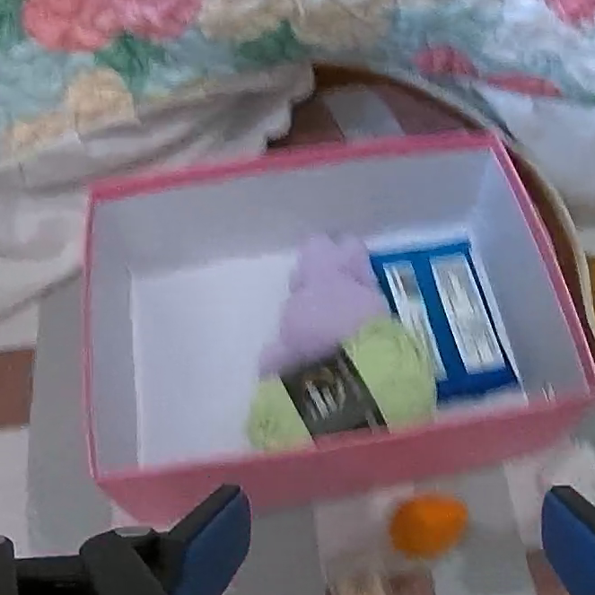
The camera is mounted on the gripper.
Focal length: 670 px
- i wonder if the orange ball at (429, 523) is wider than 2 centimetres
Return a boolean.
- True
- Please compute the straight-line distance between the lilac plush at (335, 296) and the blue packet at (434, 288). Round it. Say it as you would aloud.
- Eight centimetres.
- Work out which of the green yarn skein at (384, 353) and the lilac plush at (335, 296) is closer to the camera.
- The green yarn skein.
